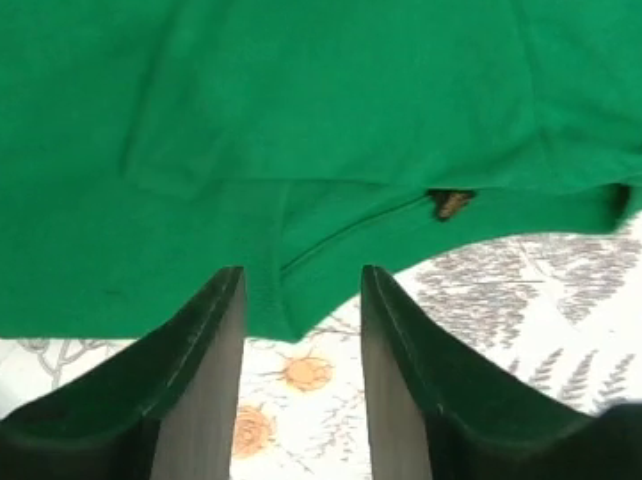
Input: How far the fingers are from the green t-shirt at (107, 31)? Roughly is fine. Tell me briefly.
Output: 13 cm in a straight line.
